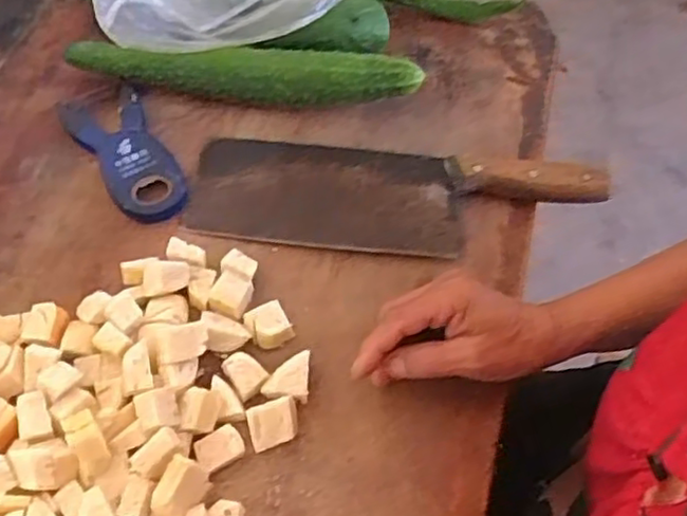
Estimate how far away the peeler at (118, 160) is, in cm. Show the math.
Edges: (78, 102), (147, 222)
Physical span: about 11.1 cm
Span in pixels = sqrt((147 - 78)^2 + (222 - 102)^2) = 138 px
Focal length: about 710 px
Depth = focal length * physical span / span in pixels = 710 * 11.1 / 138 = 57.1 cm
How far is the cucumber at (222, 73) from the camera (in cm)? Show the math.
Edges: (66, 61), (424, 77)
Physical span: about 29.7 cm
Span in pixels = sqrt((424 - 66)^2 + (77 - 61)^2) = 358 px
Depth = focal length * physical span / span in pixels = 710 * 29.7 / 358 = 58.9 cm
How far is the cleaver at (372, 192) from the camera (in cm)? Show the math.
Edges: (197, 170), (610, 197)
Physical span: about 32.5 cm
Span in pixels = sqrt((610 - 197)^2 + (197 - 170)^2) = 414 px
Depth = focal length * physical span / span in pixels = 710 * 32.5 / 414 = 55.7 cm
